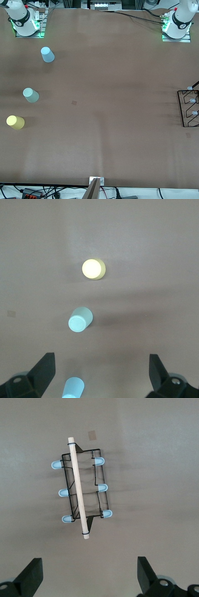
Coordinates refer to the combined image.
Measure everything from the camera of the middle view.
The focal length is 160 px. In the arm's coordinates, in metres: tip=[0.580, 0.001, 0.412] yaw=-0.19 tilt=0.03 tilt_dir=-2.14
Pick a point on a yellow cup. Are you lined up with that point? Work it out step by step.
Yellow cup: at (93, 269)
Going straight down, the gripper lands at: (111, 298)
Offset right in the image ~ -0.050 m
Offset up in the image ~ 0.101 m
Image right, in the arm's axes = (cos(yaw), sin(yaw)) = (cos(-0.19), sin(-0.19)) = (0.982, -0.189)
Image up, in the arm's axes = (-sin(yaw), cos(yaw)) = (0.189, 0.982)
Move = offset right * image right + offset up * image up = -0.050 * (0.982, -0.189) + 0.101 * (0.189, 0.982) = (-0.030, 0.109) m
Goal = tip + move = (0.580, 0.001) + (-0.030, 0.109) = (0.550, 0.110) m
Length of the move = sqrt((-0.030)**2 + 0.109**2) = 0.113 m
Lined up (within 0.02 m)? 0.113 >= 0.02, so no
